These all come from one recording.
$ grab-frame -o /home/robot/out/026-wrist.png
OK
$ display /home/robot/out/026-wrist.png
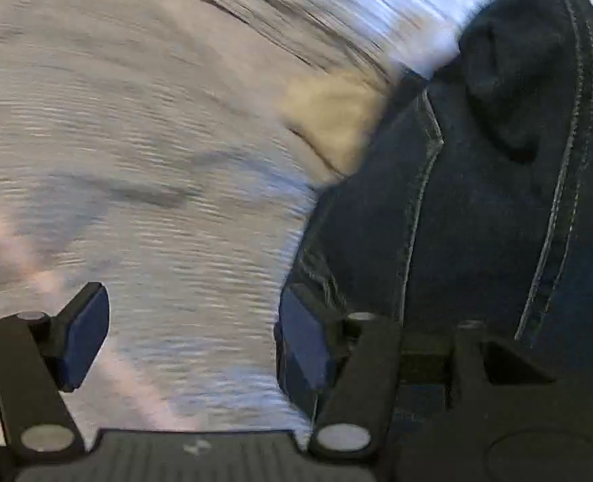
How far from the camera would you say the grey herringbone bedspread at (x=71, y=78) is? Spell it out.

forty-nine centimetres

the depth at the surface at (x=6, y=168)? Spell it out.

forty-two centimetres

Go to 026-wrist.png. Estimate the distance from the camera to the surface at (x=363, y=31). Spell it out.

fifty-six centimetres

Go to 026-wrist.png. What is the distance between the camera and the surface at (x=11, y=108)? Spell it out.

forty-five centimetres

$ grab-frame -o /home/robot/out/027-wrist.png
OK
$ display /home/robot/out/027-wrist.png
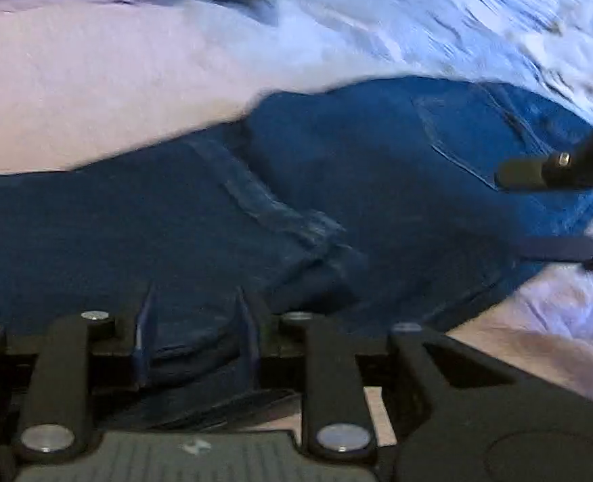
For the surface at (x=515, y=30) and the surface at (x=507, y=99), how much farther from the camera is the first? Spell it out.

thirty-three centimetres

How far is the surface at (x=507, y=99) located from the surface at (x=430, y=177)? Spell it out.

twenty centimetres

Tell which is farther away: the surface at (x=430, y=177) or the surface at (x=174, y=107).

the surface at (x=174, y=107)

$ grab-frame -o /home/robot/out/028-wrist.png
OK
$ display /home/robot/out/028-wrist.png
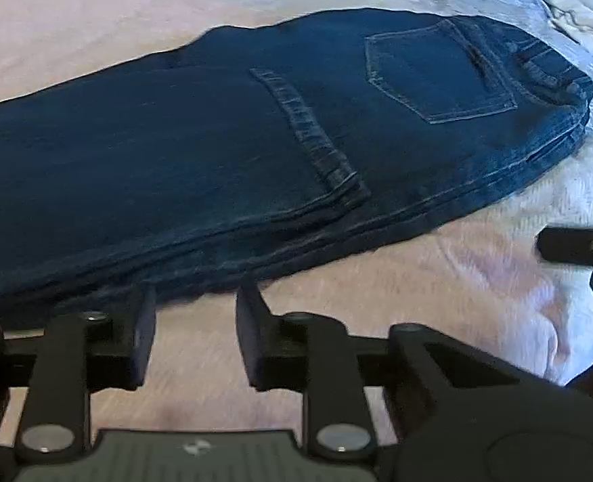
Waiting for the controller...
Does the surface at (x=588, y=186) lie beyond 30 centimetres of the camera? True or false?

true

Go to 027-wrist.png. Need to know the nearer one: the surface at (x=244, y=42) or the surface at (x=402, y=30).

the surface at (x=244, y=42)

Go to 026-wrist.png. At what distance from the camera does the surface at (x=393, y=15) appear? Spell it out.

fifty-four centimetres

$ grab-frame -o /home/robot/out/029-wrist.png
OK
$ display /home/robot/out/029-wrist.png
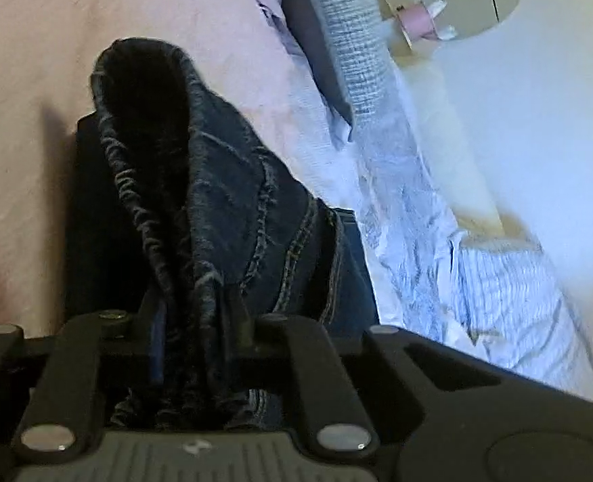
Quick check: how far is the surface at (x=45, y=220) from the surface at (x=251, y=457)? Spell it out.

thirteen centimetres

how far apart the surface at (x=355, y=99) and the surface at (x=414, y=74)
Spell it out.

ninety-eight centimetres

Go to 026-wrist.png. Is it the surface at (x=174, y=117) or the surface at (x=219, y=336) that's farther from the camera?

the surface at (x=174, y=117)

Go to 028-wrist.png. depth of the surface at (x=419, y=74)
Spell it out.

forty-three centimetres

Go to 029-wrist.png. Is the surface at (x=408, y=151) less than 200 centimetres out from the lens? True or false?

true

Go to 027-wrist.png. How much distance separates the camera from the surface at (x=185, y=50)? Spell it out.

fifty-five centimetres

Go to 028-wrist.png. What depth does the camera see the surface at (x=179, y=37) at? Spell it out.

fifty centimetres

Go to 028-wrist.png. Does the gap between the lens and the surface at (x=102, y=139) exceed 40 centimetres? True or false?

false

